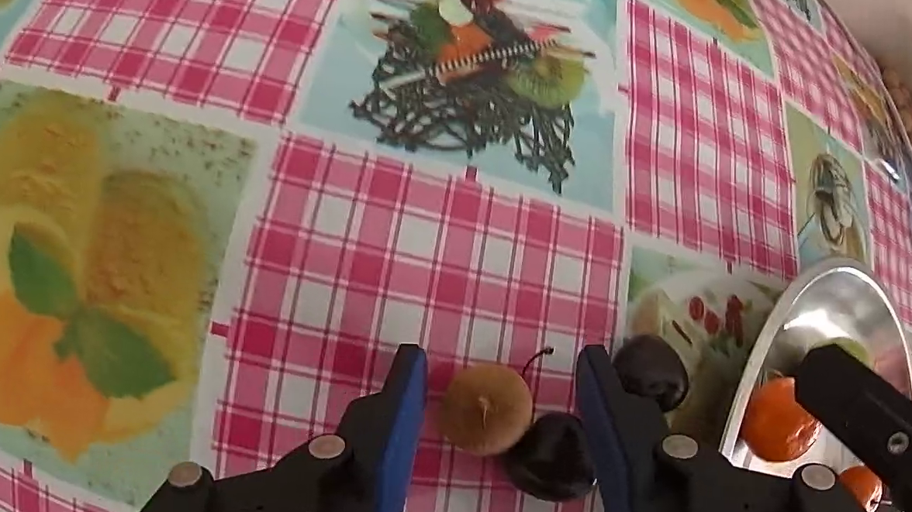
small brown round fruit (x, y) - x=485, y=408
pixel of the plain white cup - Not found
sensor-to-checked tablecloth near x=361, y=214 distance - 137 mm
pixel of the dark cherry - x=551, y=456
